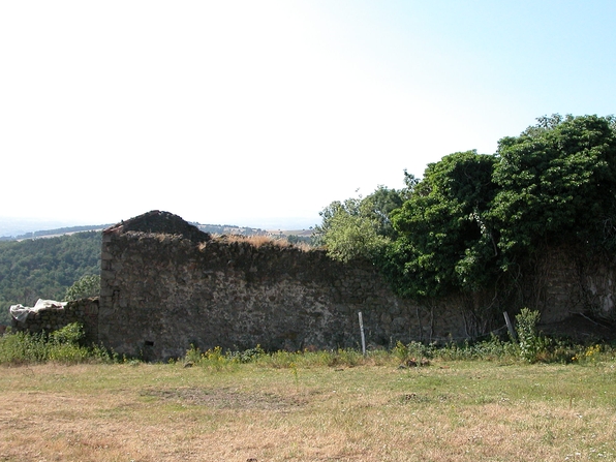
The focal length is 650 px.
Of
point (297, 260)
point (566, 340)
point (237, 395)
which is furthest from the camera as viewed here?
point (297, 260)

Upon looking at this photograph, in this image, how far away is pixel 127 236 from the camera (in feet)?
53.6

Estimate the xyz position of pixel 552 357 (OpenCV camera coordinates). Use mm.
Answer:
(4813, 2484, 12455)

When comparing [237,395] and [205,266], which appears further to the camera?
[205,266]

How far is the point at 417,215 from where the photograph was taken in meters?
15.5

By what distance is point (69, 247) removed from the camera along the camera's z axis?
170 ft

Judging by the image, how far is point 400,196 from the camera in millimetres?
26346

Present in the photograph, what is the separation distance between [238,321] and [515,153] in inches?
301

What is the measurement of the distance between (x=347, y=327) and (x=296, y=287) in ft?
5.15

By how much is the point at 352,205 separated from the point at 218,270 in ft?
49.0

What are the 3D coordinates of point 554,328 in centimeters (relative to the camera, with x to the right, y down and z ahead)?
(562, 222, 1444)

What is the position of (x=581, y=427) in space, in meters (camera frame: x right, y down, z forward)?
(3.09, 2.22, 7.12)

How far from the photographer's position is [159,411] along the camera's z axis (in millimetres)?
8971

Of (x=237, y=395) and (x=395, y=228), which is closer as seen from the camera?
(x=237, y=395)

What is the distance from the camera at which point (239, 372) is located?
1274 centimetres

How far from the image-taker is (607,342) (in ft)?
44.2

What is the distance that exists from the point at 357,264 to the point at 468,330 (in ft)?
10.1

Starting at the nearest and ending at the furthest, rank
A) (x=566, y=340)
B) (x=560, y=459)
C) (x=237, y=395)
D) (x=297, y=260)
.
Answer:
1. (x=560, y=459)
2. (x=237, y=395)
3. (x=566, y=340)
4. (x=297, y=260)

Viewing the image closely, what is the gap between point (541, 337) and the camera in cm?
1294

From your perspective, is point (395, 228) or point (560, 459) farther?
point (395, 228)

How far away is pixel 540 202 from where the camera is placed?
1379 centimetres

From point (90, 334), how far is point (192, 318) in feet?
8.87

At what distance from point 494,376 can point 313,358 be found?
12.9 ft
